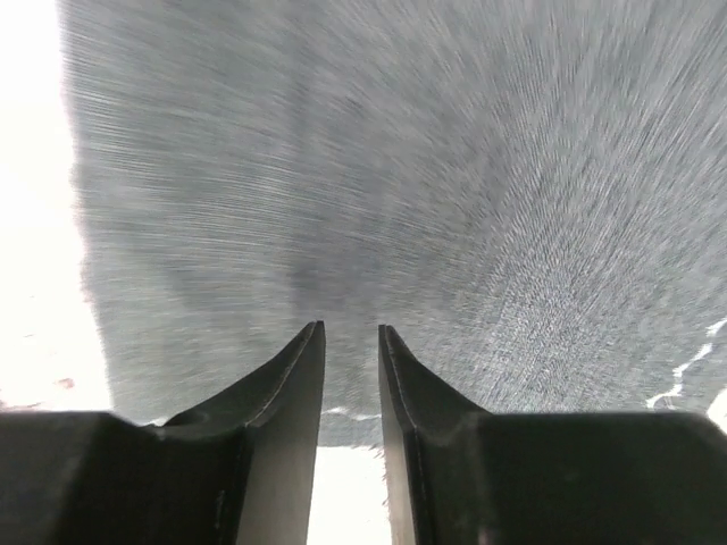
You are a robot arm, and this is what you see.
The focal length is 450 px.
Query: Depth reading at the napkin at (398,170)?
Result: About 5.3 inches.
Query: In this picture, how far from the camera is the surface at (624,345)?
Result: About 6.6 inches.
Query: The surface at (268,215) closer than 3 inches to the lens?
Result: No.
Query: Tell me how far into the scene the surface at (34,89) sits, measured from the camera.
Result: About 5.0 inches.
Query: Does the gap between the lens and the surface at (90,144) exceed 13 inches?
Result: No.
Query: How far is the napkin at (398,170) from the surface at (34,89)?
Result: About 4.3 inches.
